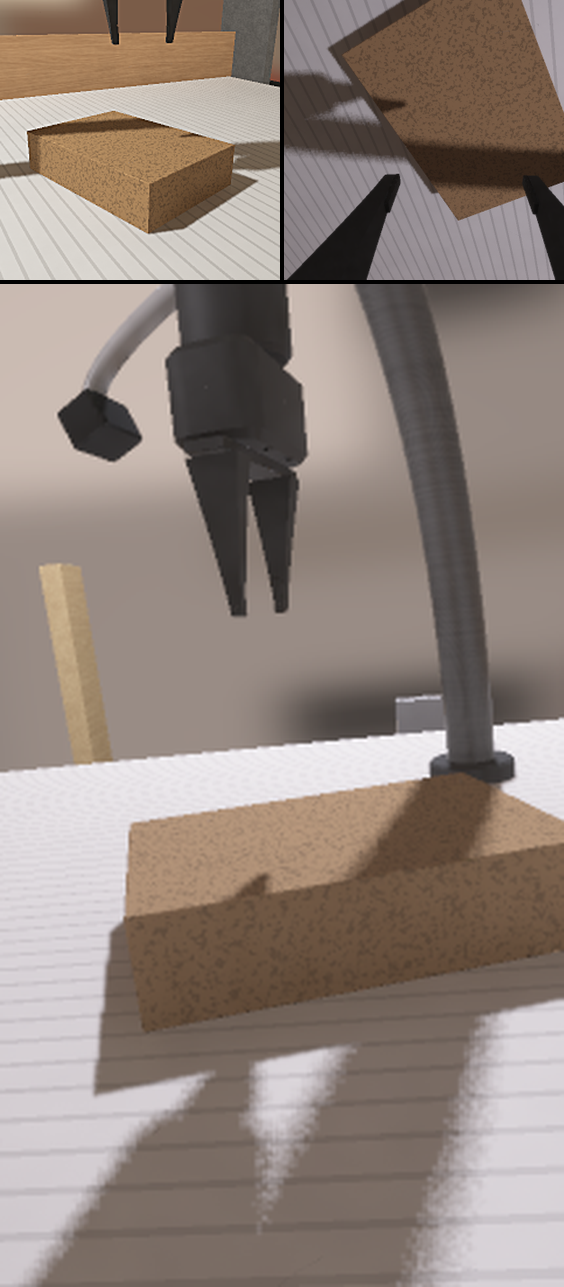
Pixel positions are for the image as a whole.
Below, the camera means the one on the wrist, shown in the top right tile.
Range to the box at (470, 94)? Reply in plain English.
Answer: The distance between the lens and the box at (470, 94) is 0.239 metres.
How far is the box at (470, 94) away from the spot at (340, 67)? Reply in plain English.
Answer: The distance separating the box at (470, 94) and the spot at (340, 67) is roughly 0.182 metres.
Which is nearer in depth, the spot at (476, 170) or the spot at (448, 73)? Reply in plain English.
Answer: Between the spot at (476, 170) and the spot at (448, 73), the one more in the foreground is the spot at (448, 73).
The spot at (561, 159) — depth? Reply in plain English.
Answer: The estimated depth of the spot at (561, 159) from the camera is 0.258 metres.
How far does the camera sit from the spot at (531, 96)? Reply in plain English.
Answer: The range from the camera to the spot at (531, 96) is 0.228 metres.
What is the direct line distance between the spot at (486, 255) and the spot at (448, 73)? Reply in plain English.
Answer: Straight-line distance, the spot at (486, 255) to the spot at (448, 73): 0.372 metres.
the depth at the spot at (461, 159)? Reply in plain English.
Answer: The camera sees the spot at (461, 159) at a depth of 0.280 metres.
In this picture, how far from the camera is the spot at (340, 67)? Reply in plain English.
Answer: The camera sees the spot at (340, 67) at a depth of 0.316 metres.
